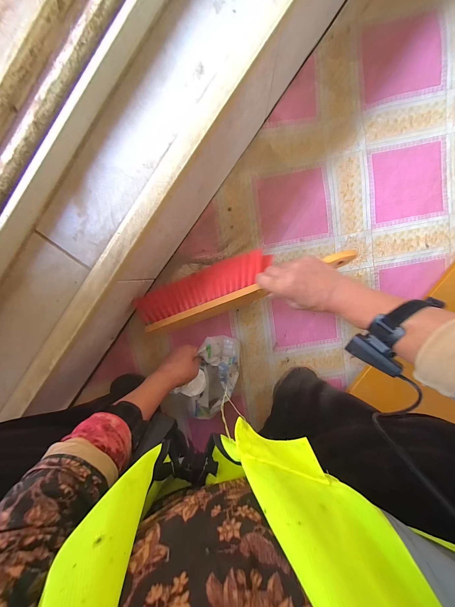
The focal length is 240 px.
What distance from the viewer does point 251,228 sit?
53.7 centimetres

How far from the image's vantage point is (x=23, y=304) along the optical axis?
0.337 m

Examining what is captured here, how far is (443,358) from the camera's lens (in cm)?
24.5

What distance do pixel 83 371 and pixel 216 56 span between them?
57.3 cm

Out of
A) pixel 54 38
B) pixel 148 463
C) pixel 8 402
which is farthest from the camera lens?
pixel 8 402

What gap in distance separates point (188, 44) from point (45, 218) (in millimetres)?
280

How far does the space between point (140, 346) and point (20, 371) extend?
24.0 centimetres

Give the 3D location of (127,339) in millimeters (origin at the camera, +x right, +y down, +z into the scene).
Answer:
(-231, 84, 564)

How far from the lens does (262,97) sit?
41.0 cm

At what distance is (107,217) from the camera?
320 mm

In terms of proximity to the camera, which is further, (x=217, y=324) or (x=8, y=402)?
(x=217, y=324)

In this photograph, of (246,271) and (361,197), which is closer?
(246,271)

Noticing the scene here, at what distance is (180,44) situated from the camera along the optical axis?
29.2cm

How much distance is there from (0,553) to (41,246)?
0.309 m

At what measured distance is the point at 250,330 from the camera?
569 millimetres

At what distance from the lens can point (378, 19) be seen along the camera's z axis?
1.572 feet

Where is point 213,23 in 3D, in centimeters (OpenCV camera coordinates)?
(-1.6, -33.3, 29.0)

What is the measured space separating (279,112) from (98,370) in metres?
0.692

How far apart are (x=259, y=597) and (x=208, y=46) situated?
50.1cm

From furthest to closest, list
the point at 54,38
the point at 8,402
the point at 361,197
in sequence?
the point at 361,197, the point at 8,402, the point at 54,38

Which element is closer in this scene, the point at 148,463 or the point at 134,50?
the point at 148,463

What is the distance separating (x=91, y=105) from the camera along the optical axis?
0.288 meters

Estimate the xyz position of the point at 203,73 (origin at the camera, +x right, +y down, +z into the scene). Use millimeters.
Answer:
(-29, -279, 296)
